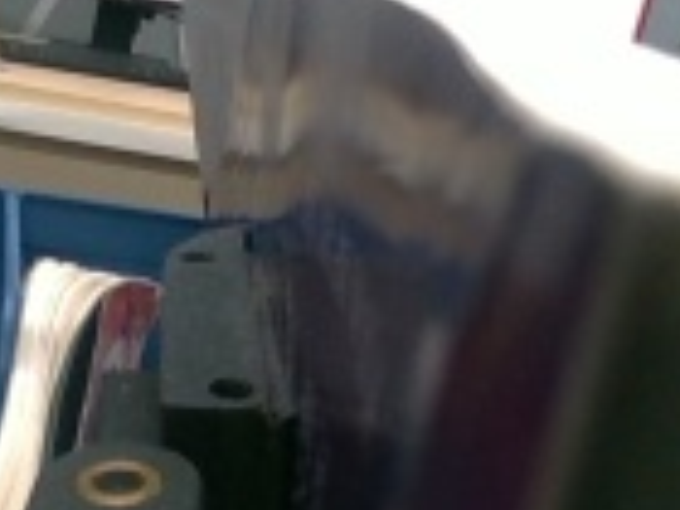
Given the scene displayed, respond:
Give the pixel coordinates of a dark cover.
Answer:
(624,405)

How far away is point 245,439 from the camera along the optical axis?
8.9cm

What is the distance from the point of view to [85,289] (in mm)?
220

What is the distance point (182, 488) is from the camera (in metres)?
0.077

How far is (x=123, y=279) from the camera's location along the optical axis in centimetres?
23.3

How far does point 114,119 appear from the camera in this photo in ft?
4.592

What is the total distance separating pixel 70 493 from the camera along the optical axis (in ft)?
0.245

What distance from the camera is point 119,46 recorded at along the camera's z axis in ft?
6.084
